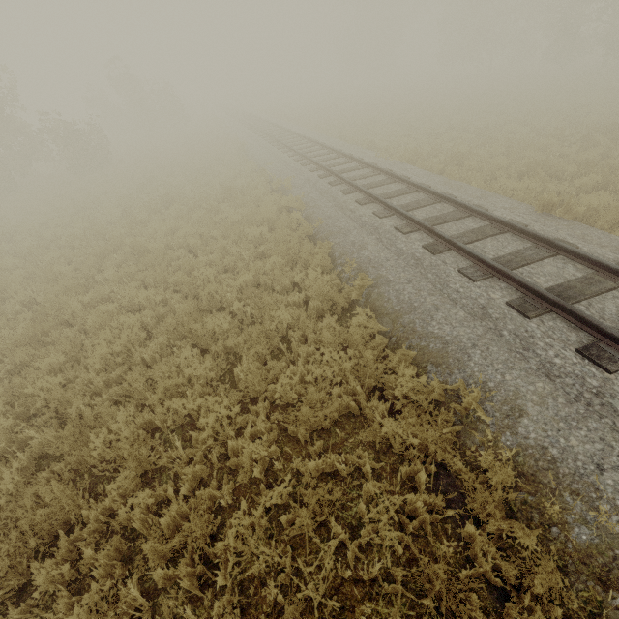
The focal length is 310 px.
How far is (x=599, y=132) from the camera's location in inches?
534

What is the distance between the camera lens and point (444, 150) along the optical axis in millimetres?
14938

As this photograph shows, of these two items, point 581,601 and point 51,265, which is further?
point 51,265

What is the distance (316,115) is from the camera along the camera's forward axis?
29.2 metres

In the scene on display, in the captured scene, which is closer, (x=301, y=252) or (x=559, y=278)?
(x=559, y=278)

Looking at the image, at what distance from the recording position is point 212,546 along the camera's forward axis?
3707mm

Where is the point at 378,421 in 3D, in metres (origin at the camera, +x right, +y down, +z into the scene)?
(0.99, 1.59, 4.41)

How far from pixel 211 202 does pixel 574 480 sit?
41.7 ft

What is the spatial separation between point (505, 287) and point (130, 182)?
19.0 meters

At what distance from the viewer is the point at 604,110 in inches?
623

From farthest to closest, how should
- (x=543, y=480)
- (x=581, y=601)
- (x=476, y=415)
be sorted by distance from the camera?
(x=476, y=415) → (x=543, y=480) → (x=581, y=601)

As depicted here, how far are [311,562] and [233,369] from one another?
331 cm

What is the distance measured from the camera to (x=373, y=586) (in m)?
3.24

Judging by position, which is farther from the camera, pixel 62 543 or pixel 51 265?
pixel 51 265

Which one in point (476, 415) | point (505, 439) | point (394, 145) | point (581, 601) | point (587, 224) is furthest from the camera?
point (394, 145)

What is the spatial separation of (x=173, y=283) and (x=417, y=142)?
48.5 feet

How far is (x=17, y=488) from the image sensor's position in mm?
4215

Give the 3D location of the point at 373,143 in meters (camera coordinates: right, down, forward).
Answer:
(3.47, -8.94, 16.69)

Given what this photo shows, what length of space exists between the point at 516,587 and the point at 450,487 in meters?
1.06

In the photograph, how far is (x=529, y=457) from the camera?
3.62 metres

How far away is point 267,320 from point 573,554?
17.2 feet
